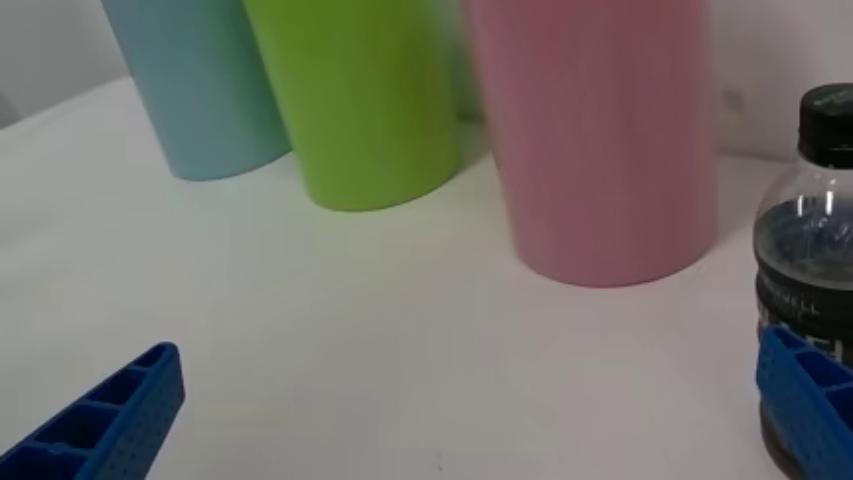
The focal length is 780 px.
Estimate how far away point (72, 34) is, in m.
1.149
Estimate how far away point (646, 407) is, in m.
0.406
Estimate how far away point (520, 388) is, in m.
0.436
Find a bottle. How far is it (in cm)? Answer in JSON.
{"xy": [846, 259], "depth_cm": 29.0}
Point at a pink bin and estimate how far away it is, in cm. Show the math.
Position in the image: (591, 95)
Opposite edges: (481, 98), (712, 89)
Size in the image = √((712 - 481)² + (98 - 89)²) = 231 px
Physical size ≈ 14.4 cm
Distance from the camera = focal length · physical size / size in the image = 780 · 14.4 / 231 = 48.6 cm
